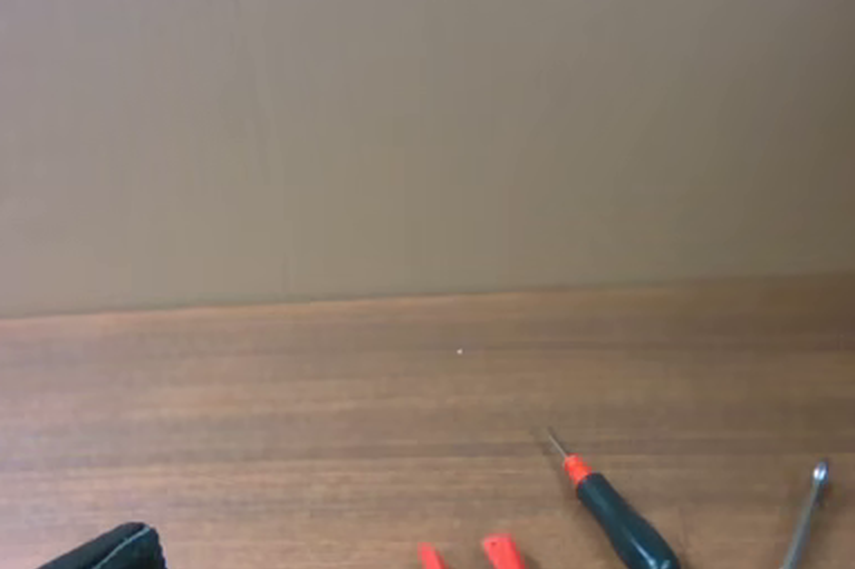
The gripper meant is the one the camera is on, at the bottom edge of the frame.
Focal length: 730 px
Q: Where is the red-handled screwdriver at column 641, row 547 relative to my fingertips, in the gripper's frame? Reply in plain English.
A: Measured from the fingertips in the gripper's own frame, the red-handled screwdriver at column 641, row 547 lies 5.5 cm right, 16.9 cm down and 18.2 cm forward.
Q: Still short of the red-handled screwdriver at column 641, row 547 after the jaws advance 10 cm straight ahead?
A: yep
